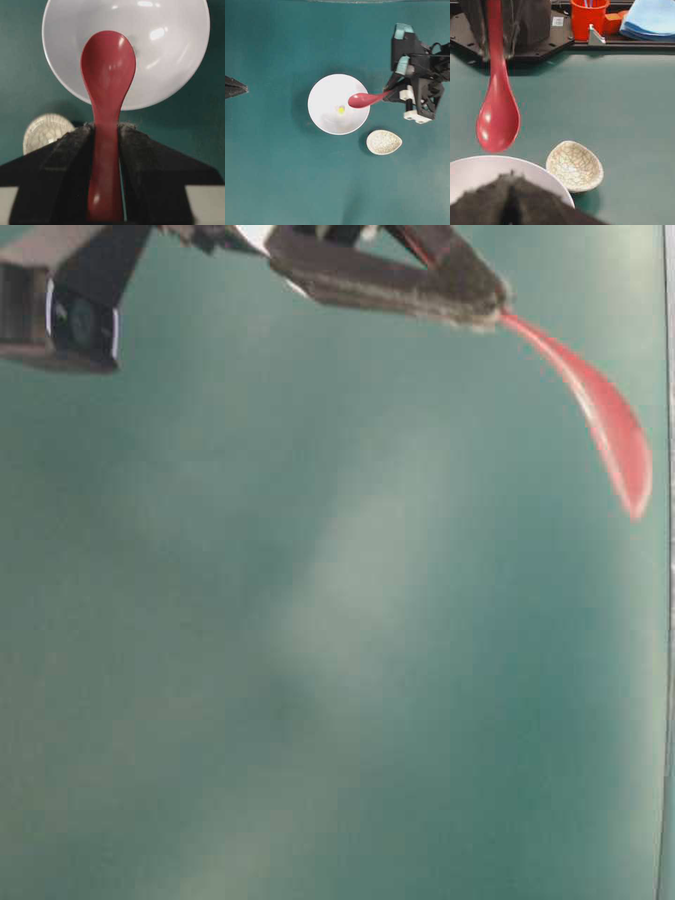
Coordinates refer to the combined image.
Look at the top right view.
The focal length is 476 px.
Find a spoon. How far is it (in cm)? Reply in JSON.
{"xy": [497, 118], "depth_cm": 25.7}
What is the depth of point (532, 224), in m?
0.077
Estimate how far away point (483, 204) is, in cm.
8.7
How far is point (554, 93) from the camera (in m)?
0.655
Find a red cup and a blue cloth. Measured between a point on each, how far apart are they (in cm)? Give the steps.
Red cup: at (588, 15), depth ≈ 76.1 cm
Blue cloth: at (668, 18), depth ≈ 80.5 cm
Offset across the image ≈ 14.4 cm
Depth offset = 80.5 - 76.1 = 4.4 cm
Distance = sqrt(offset across the image^2 + depth offset^2) = sqrt(14.4^2 + 4.4^2) = 15.1 cm
